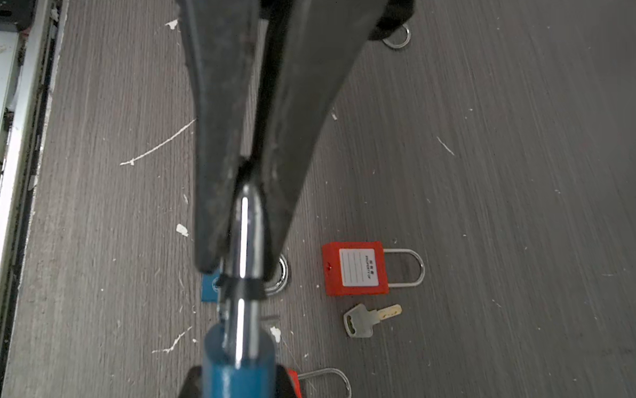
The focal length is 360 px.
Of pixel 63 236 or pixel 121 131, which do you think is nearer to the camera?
pixel 63 236

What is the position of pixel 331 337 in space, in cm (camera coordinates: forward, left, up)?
(30.1, -0.6, -10.2)

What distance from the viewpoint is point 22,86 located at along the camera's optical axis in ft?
0.829

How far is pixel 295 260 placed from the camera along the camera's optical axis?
1.005ft

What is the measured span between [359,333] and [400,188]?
130mm

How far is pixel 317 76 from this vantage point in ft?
0.215

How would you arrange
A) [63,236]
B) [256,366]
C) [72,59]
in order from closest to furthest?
1. [256,366]
2. [63,236]
3. [72,59]

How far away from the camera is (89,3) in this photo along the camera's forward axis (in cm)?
29.4

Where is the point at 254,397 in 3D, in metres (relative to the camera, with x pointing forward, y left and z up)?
(0.063, 0.011, -0.032)

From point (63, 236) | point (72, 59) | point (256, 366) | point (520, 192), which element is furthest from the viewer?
point (520, 192)

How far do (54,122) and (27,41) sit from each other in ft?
0.258

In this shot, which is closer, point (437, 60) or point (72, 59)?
point (72, 59)

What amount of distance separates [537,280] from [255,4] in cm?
40.2

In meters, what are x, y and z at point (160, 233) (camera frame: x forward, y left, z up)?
(0.270, 0.127, -0.026)

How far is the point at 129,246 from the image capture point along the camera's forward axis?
0.258m

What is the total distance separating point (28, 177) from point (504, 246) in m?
0.425

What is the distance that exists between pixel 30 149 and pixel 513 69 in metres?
0.504

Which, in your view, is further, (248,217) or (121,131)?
(121,131)

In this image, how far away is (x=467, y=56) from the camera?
44.3 centimetres

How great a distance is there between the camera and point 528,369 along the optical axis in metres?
0.361

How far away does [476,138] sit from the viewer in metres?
0.414

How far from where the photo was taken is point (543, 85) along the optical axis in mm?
470

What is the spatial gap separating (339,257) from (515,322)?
6.94 inches
